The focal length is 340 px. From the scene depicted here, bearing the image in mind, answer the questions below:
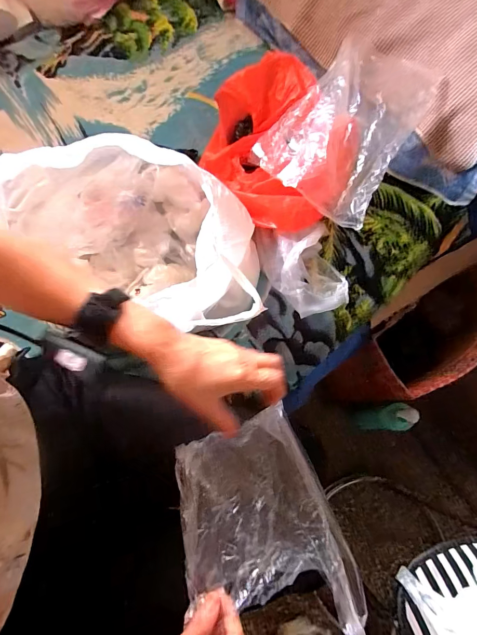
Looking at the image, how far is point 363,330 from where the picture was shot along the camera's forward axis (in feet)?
2.059

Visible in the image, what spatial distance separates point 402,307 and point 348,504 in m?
0.586

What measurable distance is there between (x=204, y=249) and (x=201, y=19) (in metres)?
0.630

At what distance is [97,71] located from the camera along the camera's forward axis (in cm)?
68.8

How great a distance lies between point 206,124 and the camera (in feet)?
2.189

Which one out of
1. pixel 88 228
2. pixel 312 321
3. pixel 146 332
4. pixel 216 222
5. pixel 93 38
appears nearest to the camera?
pixel 146 332

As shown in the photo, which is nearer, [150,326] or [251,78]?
[150,326]

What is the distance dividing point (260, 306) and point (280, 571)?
0.305m

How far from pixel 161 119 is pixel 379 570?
3.841 ft

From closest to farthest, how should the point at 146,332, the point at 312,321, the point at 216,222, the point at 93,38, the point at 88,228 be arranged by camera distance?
the point at 146,332 < the point at 216,222 < the point at 88,228 < the point at 312,321 < the point at 93,38

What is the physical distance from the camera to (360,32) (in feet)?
1.890

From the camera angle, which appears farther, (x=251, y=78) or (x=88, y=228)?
(x=251, y=78)

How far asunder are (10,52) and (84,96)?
0.574 feet

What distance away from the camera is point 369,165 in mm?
528

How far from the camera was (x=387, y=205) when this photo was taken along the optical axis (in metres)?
0.625

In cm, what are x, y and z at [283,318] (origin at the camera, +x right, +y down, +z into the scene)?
(7.5, 0.2, 56.7)

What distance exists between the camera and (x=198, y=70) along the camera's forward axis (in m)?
0.693

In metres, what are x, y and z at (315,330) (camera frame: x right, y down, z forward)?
(0.131, 0.023, 0.580)

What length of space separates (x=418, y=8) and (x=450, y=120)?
0.198m

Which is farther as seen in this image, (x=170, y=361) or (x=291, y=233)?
(x=291, y=233)

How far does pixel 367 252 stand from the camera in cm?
59.8

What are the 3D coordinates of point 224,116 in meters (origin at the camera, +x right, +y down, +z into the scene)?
(-0.026, -0.373, 0.631)

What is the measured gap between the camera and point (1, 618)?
312mm
